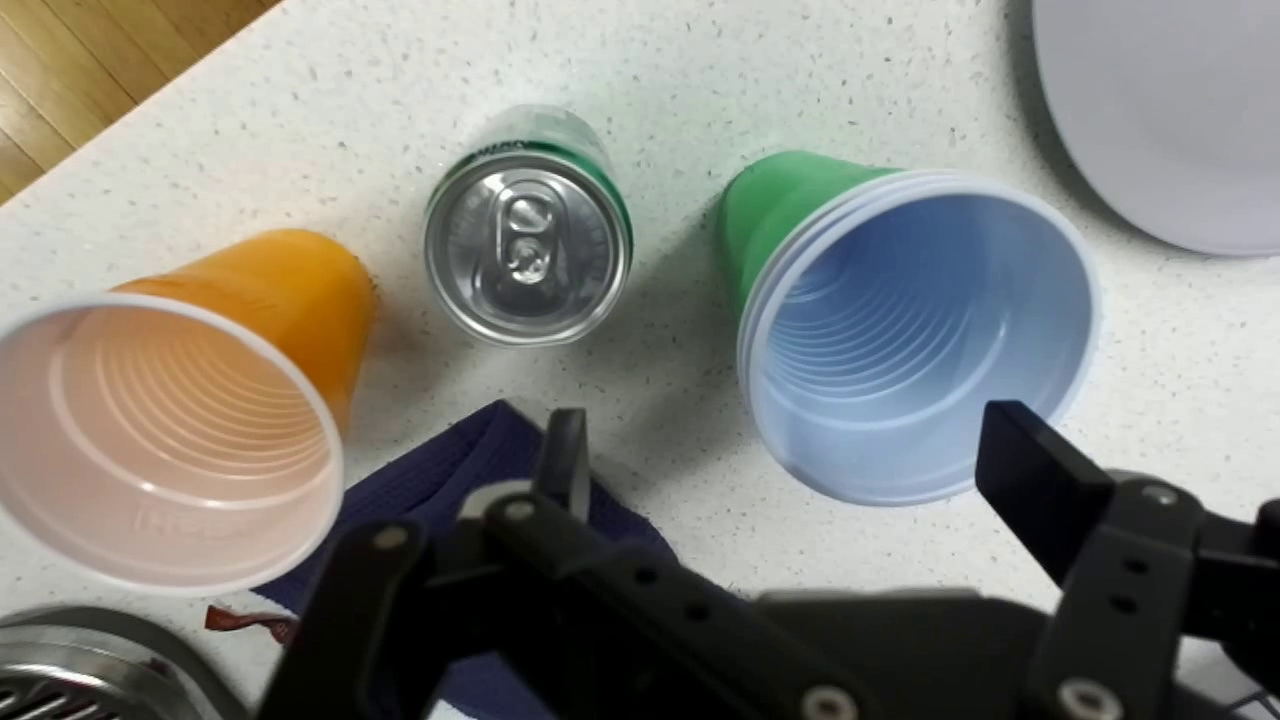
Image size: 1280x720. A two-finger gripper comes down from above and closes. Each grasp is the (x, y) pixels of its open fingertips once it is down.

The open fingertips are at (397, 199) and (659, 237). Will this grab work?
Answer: Yes

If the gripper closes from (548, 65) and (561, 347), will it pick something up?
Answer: Yes

